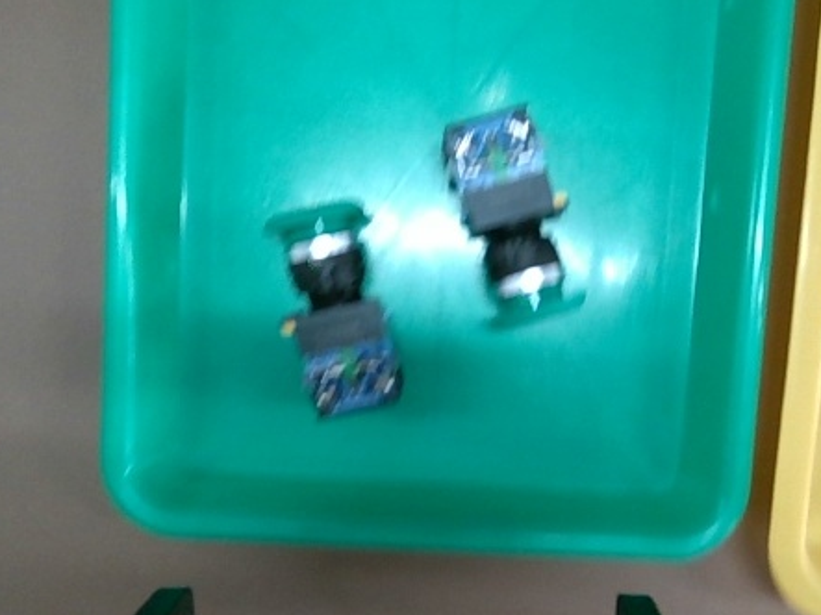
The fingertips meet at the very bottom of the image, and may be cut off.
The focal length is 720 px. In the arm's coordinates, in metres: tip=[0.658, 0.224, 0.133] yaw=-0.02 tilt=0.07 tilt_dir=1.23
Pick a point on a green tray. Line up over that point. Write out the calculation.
Green tray: pixel (299, 47)
Where the gripper would land: (422, 478)
Gap right in the image ≈ -0.048 m
Gap up in the image ≈ 0.176 m
Image right, in the arm's axes = (cos(yaw), sin(yaw)) = (cos(-0.02), sin(-0.02)) = (1.000, -0.020)
Image up, in the arm's axes = (-sin(yaw), cos(yaw)) = (0.020, 1.000)
Move = gap right × image right + gap up × image up = -0.048 × (1.000, -0.020) + 0.176 × (0.020, 1.000) = (-0.044, 0.177) m
Goal = tip + move = (0.658, 0.224) + (-0.044, 0.177) = (0.614, 0.401) m
Length of the move = √((-0.044)² + 0.177²) = 0.182 m
Already lined up (within 0.02 m)? 0.182 ≥ 0.02, so no
